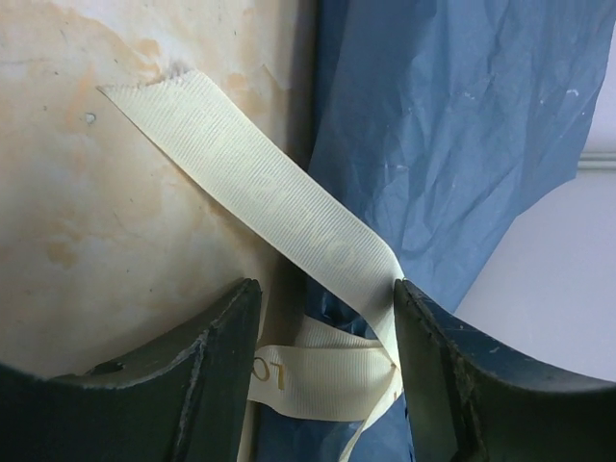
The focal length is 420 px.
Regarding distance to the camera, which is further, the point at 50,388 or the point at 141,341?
the point at 141,341

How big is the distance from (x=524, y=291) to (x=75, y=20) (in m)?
0.830

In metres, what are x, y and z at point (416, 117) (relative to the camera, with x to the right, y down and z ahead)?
(0.037, -0.038, 0.139)

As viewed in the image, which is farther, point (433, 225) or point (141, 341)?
point (433, 225)

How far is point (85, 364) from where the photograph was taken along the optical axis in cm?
9.3

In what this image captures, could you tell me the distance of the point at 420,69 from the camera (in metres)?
0.136

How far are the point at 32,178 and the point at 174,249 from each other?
43 millimetres

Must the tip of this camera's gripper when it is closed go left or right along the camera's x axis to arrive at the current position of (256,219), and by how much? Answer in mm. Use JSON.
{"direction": "left", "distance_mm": 22}

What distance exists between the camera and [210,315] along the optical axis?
10.4cm

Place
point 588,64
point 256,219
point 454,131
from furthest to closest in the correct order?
point 588,64
point 454,131
point 256,219

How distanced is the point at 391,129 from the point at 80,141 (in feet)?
0.299

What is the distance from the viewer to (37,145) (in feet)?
0.264

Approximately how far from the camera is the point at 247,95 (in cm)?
14.6

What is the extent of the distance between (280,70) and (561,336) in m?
0.756

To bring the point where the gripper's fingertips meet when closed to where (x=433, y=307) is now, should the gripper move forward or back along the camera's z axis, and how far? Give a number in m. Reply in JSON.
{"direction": "back", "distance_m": 0.042}

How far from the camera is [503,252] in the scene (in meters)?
0.805

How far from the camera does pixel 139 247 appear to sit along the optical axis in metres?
0.105

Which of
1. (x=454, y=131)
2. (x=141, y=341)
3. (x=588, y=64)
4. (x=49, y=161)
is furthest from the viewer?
(x=588, y=64)

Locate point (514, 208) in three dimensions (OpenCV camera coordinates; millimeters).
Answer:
(97, -11, 190)

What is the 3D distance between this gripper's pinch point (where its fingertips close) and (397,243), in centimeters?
3.3

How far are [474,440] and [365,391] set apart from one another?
0.088 meters

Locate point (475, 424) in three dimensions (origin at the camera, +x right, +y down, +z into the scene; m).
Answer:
(0.026, 0.030, 0.063)

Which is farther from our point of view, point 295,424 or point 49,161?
point 295,424

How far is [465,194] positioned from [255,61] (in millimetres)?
101

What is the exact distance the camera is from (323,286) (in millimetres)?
142

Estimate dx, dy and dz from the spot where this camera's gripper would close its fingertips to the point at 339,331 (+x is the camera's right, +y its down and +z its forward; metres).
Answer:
(0.006, 0.018, 0.004)

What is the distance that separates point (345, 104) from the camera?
14.5cm
